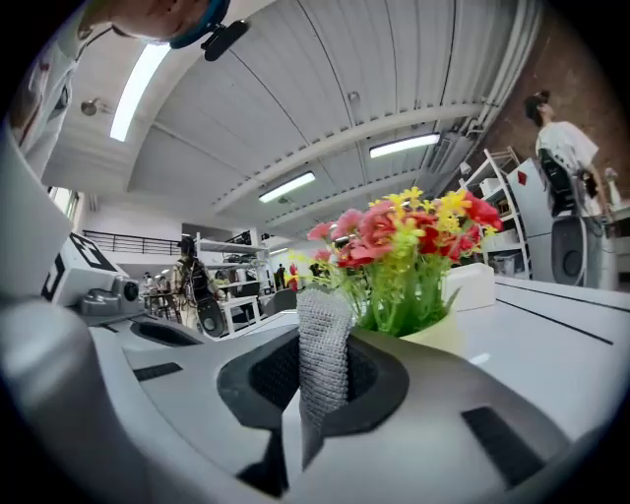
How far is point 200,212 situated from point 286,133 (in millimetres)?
2979

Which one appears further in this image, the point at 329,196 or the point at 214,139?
the point at 329,196

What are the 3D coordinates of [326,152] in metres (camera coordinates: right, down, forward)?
(0.151, -1.630, 2.180)

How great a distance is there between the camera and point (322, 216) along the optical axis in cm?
509.2

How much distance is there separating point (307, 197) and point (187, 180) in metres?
2.876

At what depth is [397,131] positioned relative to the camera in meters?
2.020

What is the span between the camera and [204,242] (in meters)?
2.518

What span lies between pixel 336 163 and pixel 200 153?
97.17 inches

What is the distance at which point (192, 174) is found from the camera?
2.023 metres

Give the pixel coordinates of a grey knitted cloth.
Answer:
[324,346]

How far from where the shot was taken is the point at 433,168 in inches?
111.75

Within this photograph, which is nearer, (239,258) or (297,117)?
(297,117)

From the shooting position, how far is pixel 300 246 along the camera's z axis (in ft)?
17.098

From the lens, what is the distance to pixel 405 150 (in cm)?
252.4

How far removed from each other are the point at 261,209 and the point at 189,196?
1.831m

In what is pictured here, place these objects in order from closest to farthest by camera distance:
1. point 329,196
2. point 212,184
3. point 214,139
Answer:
point 214,139 < point 212,184 < point 329,196

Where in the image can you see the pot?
[445,336]

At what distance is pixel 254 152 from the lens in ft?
6.738

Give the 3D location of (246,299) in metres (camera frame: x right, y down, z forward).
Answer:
(-1.018, 0.706, 1.970)
